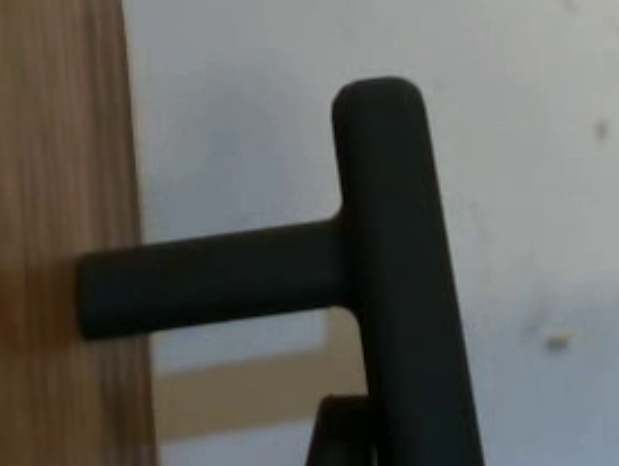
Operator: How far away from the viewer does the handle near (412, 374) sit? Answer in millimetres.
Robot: Around 177 millimetres.
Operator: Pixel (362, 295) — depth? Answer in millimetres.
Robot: It's roughly 186 millimetres from the lens.
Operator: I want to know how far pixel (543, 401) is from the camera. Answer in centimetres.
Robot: That's 25.8 centimetres.
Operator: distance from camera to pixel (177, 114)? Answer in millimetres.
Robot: Somewhere near 290 millimetres.
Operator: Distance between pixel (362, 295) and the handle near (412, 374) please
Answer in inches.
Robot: Looks like 0.6 inches.
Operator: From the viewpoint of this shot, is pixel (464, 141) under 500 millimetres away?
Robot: Yes
